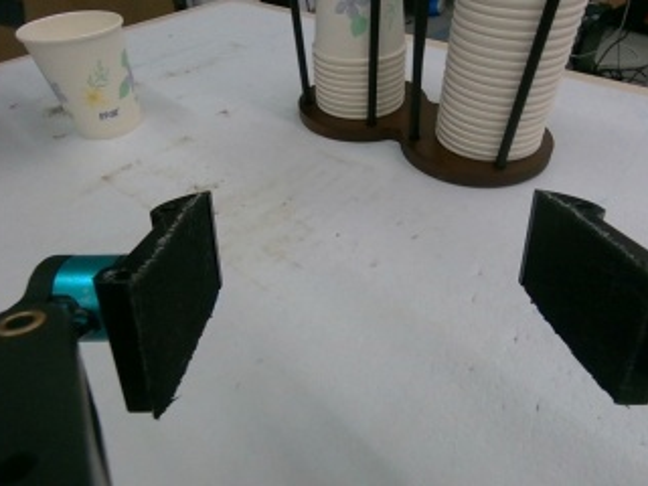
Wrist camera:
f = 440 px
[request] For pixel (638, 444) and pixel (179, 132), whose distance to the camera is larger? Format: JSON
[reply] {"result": "pixel (179, 132)"}
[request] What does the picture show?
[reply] Two black gripper fingers are open over a stained white tabletop, with a floral paper cup and a dark holder of stacked cups behind them.
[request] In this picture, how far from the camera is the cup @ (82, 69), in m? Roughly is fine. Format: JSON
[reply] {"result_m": 0.32}
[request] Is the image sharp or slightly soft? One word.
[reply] Soft
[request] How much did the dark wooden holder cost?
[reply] I can't tell its price from the photo.
